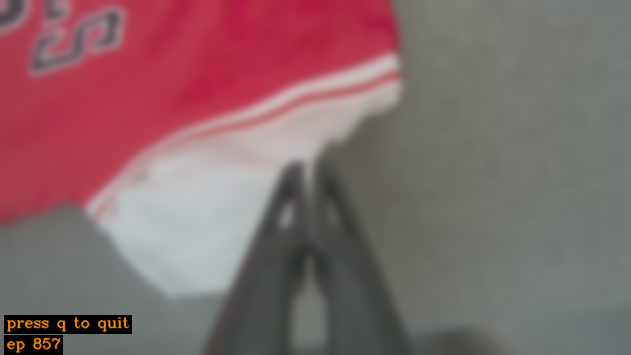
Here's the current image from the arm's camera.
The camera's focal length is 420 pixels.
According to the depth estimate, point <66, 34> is 235 mm from the camera.
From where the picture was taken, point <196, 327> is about 234 mm away.
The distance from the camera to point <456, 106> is 185 mm.
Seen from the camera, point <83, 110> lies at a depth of 232 mm.
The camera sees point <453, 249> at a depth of 195 mm.
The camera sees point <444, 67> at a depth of 186 mm.
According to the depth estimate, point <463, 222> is 191 mm from the camera.
